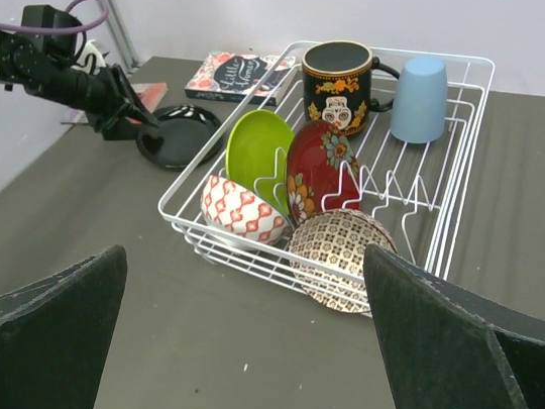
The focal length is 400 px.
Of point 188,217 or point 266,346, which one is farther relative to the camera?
point 188,217

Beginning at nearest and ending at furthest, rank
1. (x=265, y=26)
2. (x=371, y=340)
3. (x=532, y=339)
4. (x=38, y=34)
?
(x=532, y=339) → (x=371, y=340) → (x=38, y=34) → (x=265, y=26)

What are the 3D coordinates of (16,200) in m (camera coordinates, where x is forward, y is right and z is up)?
(0.656, -0.441, 0.007)

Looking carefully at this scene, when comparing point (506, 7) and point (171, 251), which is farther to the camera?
point (506, 7)

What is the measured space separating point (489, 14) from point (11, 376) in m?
0.742

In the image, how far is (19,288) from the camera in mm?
532

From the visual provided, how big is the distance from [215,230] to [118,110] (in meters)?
0.297

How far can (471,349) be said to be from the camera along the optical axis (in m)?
0.079

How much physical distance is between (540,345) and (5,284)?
2.103 feet

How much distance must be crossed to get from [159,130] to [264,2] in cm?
32.0

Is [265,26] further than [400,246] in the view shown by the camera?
Yes

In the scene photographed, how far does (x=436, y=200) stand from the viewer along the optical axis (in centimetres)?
54.5

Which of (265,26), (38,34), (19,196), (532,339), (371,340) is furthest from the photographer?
(265,26)

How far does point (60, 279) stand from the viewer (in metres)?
0.102

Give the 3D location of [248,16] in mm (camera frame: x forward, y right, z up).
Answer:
(778, -48, 374)

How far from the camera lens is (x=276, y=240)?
0.456 m

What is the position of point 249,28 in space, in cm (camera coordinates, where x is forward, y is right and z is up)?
(79.8, -4.7, 35.8)

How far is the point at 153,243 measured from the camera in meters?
0.556

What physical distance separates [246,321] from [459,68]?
568 mm

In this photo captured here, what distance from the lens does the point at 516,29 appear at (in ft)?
2.027

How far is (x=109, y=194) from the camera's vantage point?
63.7cm

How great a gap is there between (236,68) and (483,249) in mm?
566

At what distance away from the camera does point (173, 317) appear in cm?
47.6
